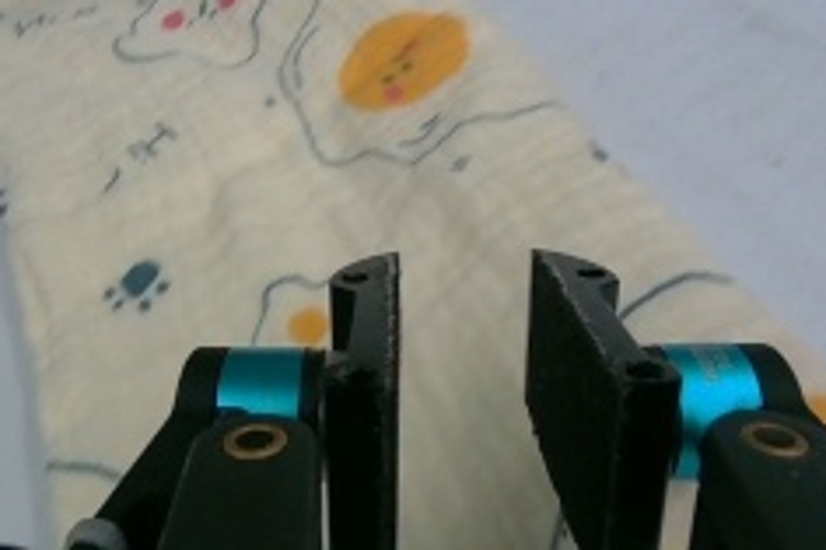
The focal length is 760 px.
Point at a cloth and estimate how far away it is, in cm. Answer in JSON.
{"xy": [260, 113], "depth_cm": 21.2}
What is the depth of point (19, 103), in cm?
23.6
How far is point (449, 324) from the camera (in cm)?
15.3
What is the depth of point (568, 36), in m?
0.210
